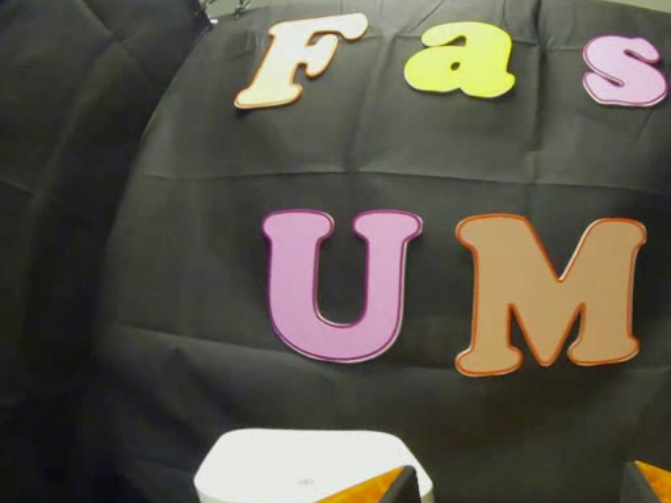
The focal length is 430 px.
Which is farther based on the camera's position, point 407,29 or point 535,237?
point 407,29

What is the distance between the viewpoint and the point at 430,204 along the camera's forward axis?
68.2 centimetres

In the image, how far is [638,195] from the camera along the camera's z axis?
54.7 cm

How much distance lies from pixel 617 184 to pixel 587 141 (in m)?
0.11

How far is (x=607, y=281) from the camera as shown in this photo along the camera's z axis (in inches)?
21.81

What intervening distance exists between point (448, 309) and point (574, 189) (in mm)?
313

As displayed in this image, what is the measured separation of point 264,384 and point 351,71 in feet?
2.31

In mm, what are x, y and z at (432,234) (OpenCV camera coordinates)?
(160, -32, 671)

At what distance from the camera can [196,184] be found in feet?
2.86

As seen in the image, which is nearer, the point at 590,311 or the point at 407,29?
the point at 590,311

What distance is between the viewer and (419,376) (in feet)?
2.14

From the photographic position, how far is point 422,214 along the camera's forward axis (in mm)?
683

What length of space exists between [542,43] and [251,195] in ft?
2.21

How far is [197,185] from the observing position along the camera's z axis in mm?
871

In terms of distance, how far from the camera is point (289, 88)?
85.1 centimetres

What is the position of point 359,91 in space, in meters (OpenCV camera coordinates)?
(0.021, -0.359, 0.787)

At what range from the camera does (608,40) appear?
2.023ft

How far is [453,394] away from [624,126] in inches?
24.51

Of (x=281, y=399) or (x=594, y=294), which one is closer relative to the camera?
(x=594, y=294)

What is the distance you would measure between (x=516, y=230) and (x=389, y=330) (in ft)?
0.91

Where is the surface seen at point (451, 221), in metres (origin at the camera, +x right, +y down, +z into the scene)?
(0.189, -0.057, 0.664)
